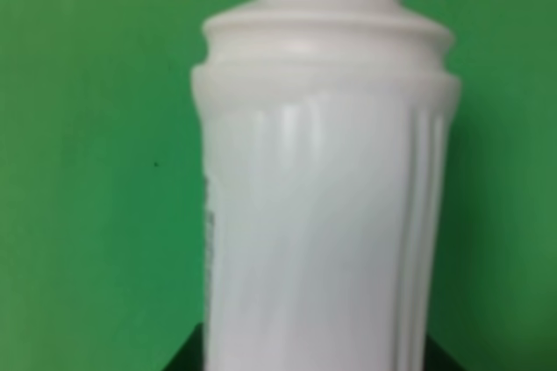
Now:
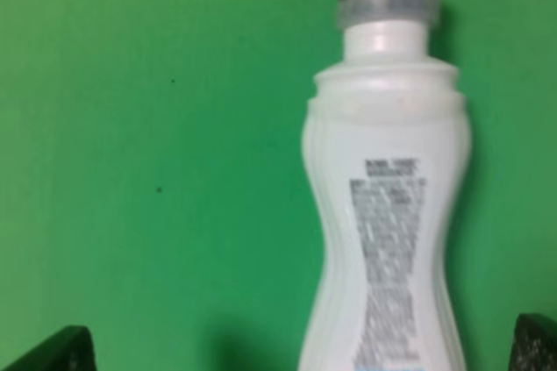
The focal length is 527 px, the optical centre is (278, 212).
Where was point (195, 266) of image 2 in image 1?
[188, 232]
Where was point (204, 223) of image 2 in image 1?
[197, 195]
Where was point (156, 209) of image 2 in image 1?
[155, 182]
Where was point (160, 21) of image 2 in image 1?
[163, 19]
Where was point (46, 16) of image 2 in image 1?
[64, 11]
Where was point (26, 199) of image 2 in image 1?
[42, 170]
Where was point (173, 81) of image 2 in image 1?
[173, 70]
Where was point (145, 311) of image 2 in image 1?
[143, 272]
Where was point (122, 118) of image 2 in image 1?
[128, 102]
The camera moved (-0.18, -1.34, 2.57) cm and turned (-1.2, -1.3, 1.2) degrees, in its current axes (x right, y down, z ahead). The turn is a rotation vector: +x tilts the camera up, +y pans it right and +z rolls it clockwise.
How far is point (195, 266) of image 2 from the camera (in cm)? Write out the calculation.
In image 1: (188, 232)
Lens distortion: small
Without the rotation = (188, 232) rotated by (1.2, 1.3, -1.2) degrees = (201, 223)
Parallax in y = 223 - 266 = -43 px
Pixels from centre = 223 - 212 = 11 px
Depth = (focal length * move down - pixels from centre * move ahead) / parallax = (527 * (-1.34) - 11 * 2.57) / (-43) = (-706.18 - 28.27) / (-43) = -734.45 / (-43) = 17.1 cm
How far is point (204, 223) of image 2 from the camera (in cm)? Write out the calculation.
In image 1: (197, 195)
Lens distortion: small
Without the rotation = (197, 195) rotated by (1.2, 1.3, -1.2) degrees = (209, 186)
Parallax in y = 186 - 223 = -37 px
Pixels from centre = 186 - 212 = -26 px
Depth = (focal length * move down - pixels from centre * move ahead) / parallax = (527 * (-1.34) - (-26) * 2.57) / (-37) = (-706.18 - (-66.82)) / (-37) = -639.36 / (-37) = 17.3 cm
